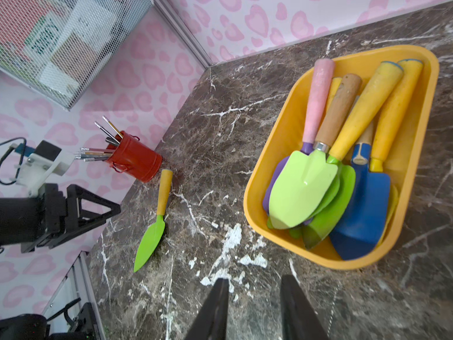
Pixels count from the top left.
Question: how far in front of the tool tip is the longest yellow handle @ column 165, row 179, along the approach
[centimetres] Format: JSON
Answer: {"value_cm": 34.3}

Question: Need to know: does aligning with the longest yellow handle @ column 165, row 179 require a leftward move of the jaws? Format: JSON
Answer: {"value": true}

